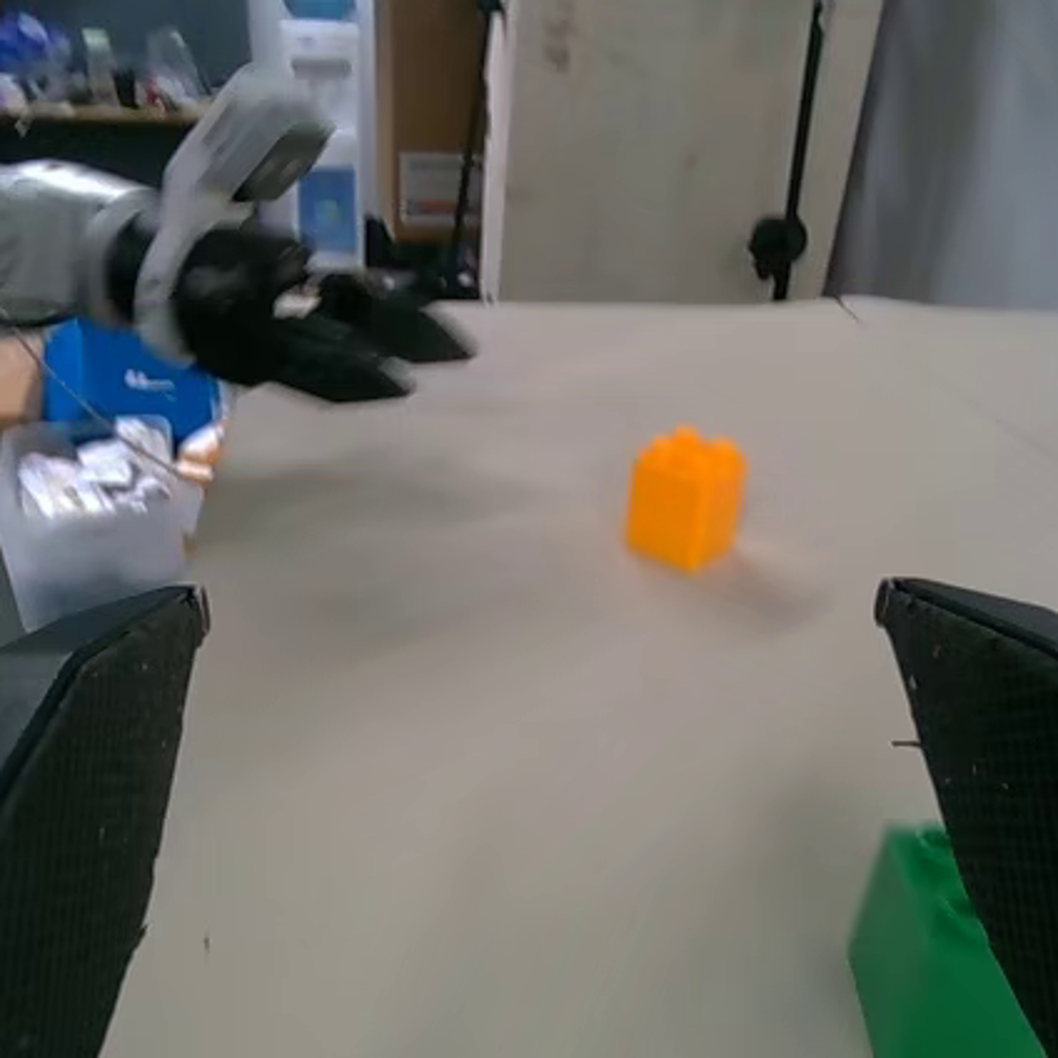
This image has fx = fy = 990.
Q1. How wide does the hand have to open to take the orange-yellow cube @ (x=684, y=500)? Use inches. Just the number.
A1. 1.6

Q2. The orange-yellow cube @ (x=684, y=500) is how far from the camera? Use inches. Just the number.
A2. 13.7

